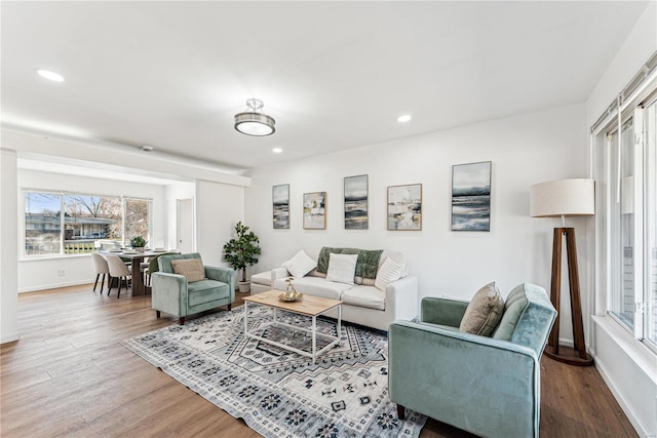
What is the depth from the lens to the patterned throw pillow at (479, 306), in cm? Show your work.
Edges: (494, 281), (467, 333)
Actual span across the line of sight: about 37.6 cm
Span in the image = sqrt((494 - 467)^2 + (333 - 281)^2) = 59 px
Focal length: about 280 px
Depth = focal length * actual span / span in the image = 280 * 37.6 / 59 = 178.4 cm
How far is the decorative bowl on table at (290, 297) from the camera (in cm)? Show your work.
Edges: (278, 296), (302, 297)
Actual span across the line of sight: about 27.9 cm
Span in the image = sqrt((302 - 278)^2 + (297 - 296)^2) = 24 px
Depth = focal length * actual span / span in the image = 280 * 27.9 / 24 = 325.5 cm
